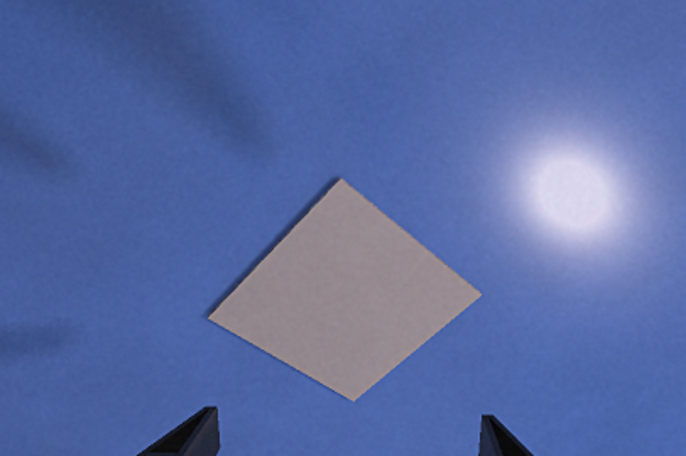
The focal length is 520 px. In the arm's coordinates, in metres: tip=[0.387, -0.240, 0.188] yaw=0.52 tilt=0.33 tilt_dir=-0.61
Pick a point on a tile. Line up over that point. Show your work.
Tile: pixel (345, 294)
Spot straight below the gripper: (333, 258)
Gap right in the image: about 0.004 m
Gap up in the image: about -0.019 m
Image right, in the arm's axes = (cos(yaw), sin(yaw)) = (cos(0.52), sin(0.52)) = (0.868, 0.497)
Image up, in the arm's axes = (-sin(yaw), cos(yaw)) = (-0.497, 0.868)
Move = gap right * image right + gap up * image up = 0.004 * (0.868, 0.497) + (-0.019) * (-0.497, 0.868) = (0.013, -0.015) m
New position = tip + move = (0.387, -0.240) + (0.013, -0.015) = (0.400, -0.255) m
Length of the move = sqrt(0.013^2 + (-0.015)^2) = 0.01985 m
Lined up already (within 0.02 m)? 0.01985 < 0.02, so yes
